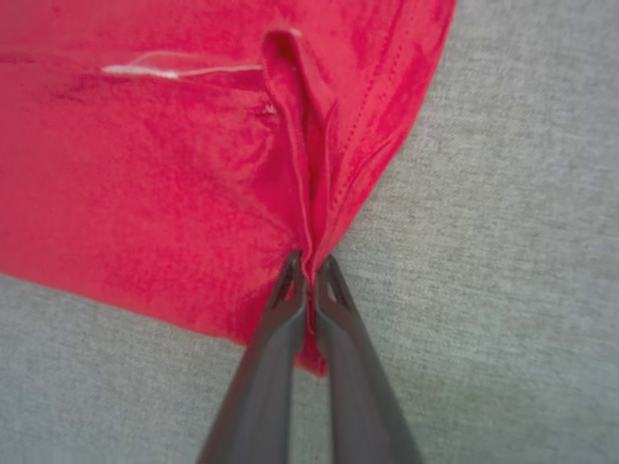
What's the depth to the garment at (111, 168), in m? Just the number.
0.106
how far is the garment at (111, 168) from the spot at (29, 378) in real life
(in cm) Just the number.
9.3
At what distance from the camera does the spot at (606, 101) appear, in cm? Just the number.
9.2
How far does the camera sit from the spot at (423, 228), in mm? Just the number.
97
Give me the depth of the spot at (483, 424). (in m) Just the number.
0.097
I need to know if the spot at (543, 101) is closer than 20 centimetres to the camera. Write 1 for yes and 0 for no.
1
